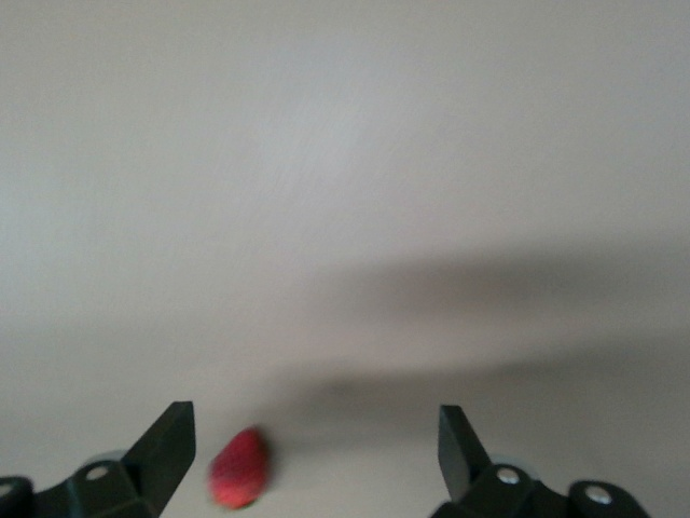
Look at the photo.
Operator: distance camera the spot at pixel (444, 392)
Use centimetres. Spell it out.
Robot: twenty-two centimetres
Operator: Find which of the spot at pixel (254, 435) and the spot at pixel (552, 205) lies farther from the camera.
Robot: the spot at pixel (254, 435)
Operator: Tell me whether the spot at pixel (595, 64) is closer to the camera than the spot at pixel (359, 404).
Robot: yes
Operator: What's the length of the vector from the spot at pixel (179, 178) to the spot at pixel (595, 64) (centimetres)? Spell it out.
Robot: twenty-one centimetres
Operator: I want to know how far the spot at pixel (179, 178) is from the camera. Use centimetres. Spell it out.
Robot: twenty-three centimetres
